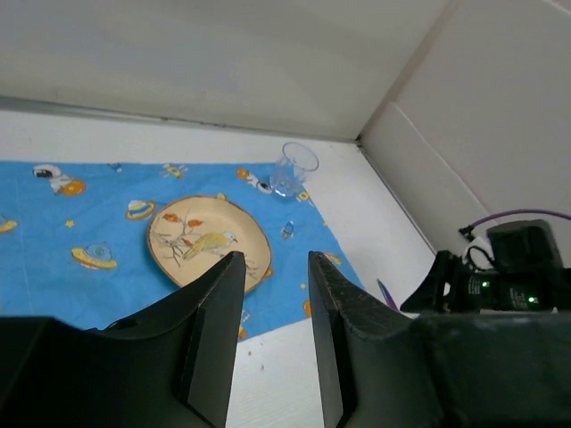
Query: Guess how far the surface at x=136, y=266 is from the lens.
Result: ~488 mm
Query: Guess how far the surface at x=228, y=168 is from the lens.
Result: ~721 mm
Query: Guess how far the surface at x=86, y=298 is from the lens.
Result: ~437 mm
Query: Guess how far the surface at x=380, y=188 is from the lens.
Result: ~961 mm
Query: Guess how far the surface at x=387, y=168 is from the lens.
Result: ~1043 mm
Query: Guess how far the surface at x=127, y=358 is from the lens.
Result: ~47 mm
